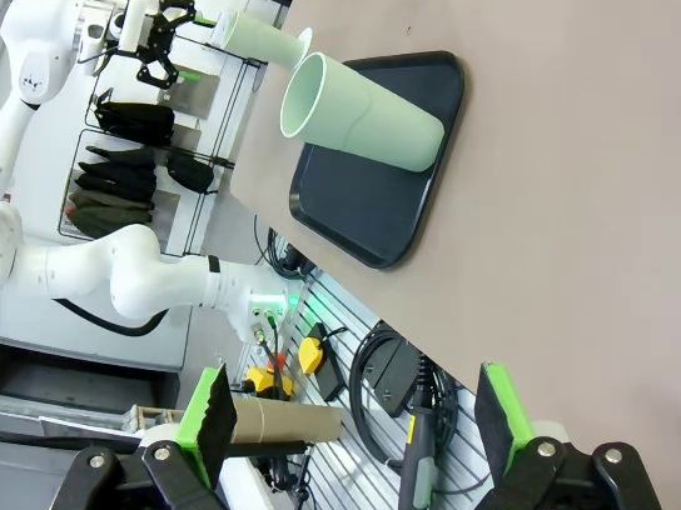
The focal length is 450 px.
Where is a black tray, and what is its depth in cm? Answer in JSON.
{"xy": [363, 204], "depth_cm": 57.8}
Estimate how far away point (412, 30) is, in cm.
55.7
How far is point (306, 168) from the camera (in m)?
0.74
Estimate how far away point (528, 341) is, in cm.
33.8
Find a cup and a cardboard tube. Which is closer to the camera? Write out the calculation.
Cup: at (336, 110), depth: about 39.1 cm
Cardboard tube: at (267, 420), depth: about 69.0 cm
Compare the depths: 39.1 < 69.0
Answer: cup
